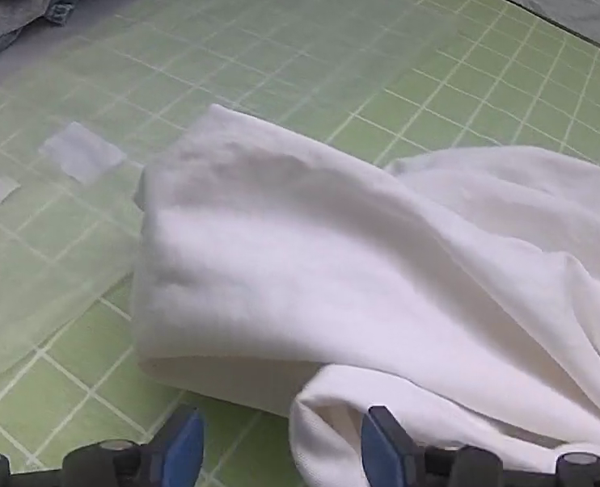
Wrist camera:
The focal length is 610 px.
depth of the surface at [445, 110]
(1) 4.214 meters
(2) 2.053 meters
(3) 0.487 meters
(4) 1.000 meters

3

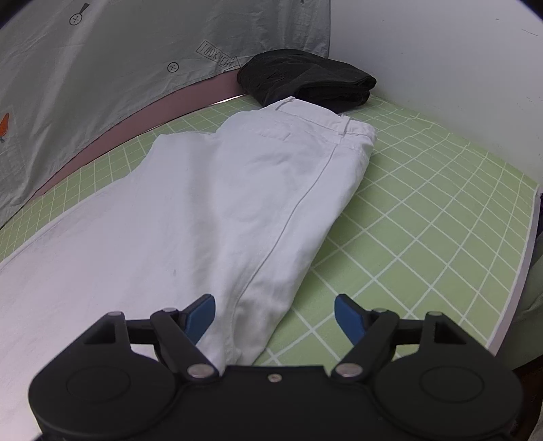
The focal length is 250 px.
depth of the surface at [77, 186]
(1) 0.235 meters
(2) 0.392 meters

2

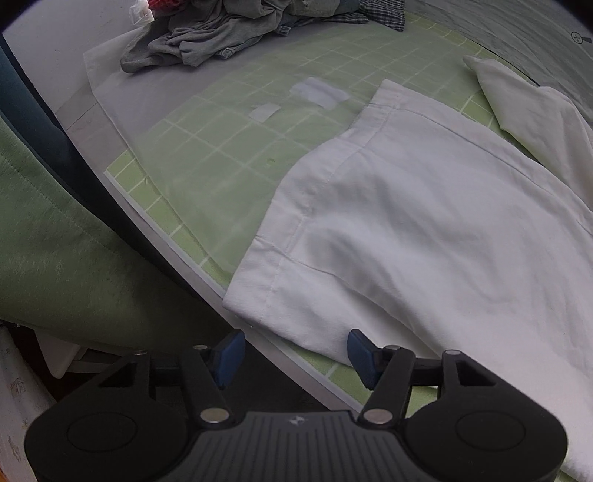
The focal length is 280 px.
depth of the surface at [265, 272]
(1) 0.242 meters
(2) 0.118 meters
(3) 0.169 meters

3

